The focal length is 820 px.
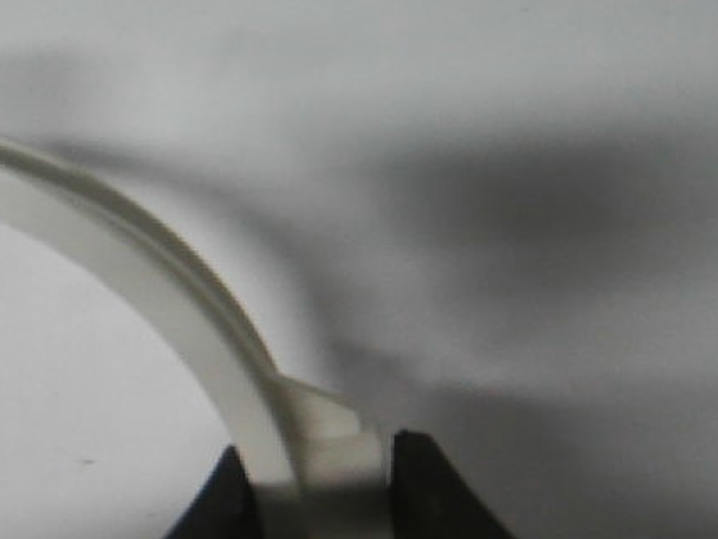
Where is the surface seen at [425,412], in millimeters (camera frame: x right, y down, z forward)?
(12, 26, 150)

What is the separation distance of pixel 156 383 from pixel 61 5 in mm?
71

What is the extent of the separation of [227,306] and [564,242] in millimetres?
68

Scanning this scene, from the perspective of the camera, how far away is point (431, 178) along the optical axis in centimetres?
14.9

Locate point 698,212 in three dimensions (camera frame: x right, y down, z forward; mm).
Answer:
(59, -10, 148)

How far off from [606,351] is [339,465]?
0.211 ft

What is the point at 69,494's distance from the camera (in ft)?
0.500

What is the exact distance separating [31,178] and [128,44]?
0.216 ft

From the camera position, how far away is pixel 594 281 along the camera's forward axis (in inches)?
5.86

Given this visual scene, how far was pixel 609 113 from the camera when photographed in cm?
14.8

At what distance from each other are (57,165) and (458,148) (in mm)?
71

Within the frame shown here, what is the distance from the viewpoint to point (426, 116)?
149 millimetres

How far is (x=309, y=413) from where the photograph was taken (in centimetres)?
10.6

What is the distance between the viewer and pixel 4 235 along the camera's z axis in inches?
5.98

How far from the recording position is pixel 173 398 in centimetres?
15.2

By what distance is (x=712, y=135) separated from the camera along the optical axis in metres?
0.148

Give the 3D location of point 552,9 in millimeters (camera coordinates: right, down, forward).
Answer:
(34, -46, 148)
